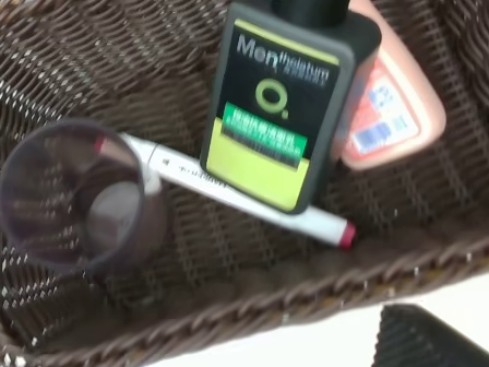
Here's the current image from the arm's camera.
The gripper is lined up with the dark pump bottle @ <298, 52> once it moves 63 millimetres right and 8 millimetres up.
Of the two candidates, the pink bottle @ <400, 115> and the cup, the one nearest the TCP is the pink bottle.
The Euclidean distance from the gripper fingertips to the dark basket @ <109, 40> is 271 millimetres.
